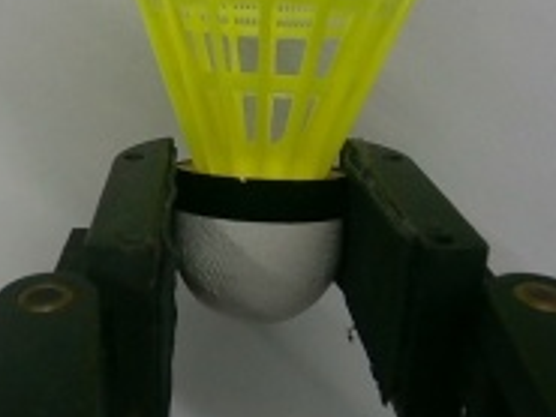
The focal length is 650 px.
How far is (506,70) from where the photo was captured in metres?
0.160

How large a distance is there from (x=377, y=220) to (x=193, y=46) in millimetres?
31

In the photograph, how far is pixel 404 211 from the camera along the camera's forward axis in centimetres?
8.1

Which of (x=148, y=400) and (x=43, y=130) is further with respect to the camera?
(x=43, y=130)

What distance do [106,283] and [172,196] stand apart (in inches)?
0.73

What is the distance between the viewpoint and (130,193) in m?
0.083

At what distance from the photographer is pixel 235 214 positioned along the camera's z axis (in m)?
0.083

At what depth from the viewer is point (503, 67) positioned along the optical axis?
0.160m

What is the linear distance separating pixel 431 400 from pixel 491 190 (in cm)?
8.5

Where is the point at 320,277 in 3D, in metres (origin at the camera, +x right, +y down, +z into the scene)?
(0.005, 0.009, 0.090)

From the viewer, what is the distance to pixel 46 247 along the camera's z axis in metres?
0.131

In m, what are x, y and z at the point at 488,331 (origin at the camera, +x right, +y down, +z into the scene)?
(0.022, 0.013, 0.072)

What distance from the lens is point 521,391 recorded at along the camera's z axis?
0.063m

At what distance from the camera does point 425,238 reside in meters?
0.075

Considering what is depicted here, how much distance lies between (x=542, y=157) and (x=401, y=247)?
0.317 feet

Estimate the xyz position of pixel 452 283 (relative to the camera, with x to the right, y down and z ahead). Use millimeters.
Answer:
(19, 8, 75)

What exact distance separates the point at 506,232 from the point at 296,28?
98 mm

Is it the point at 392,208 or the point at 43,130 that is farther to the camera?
the point at 43,130

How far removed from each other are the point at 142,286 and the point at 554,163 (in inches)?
4.74

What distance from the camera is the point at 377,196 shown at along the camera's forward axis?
0.085m

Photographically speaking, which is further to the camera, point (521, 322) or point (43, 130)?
point (43, 130)
